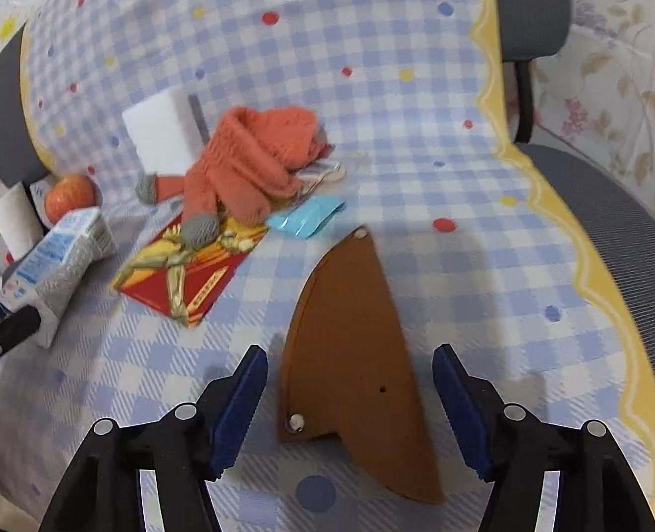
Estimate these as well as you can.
Are the camera and point (231, 146) separated by more than 6.5 in?
A: No B: Yes
B
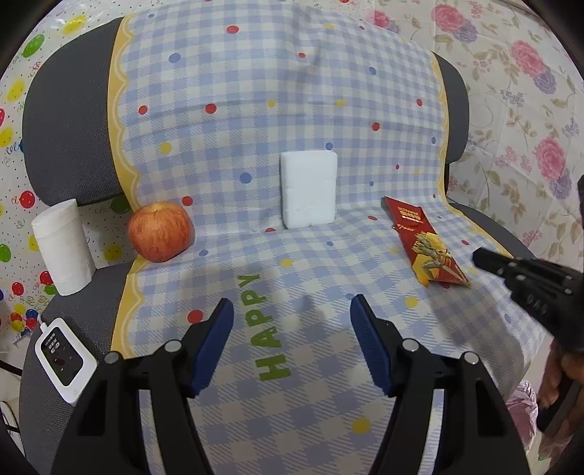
Are the camera and point (129, 179) separated by more than 18 in?
A: Yes B: No
B
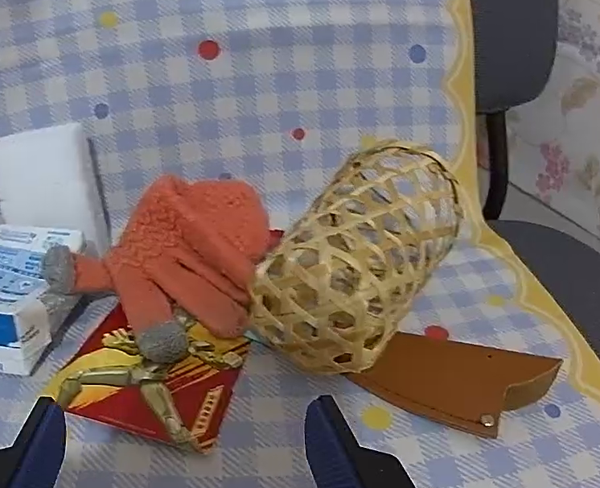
Are the camera and point (355, 110) separated by more than 35 in?
A: Yes B: No
B
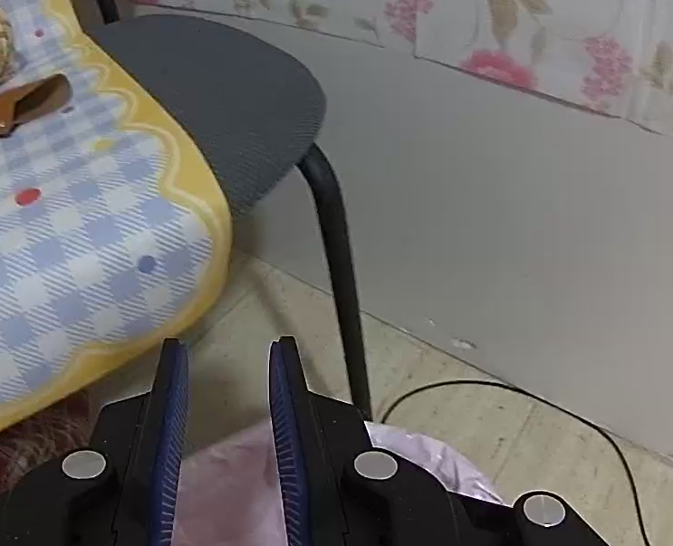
Are the camera and point (315, 520) separated by more than 1.6 in?
A: No B: Yes
B
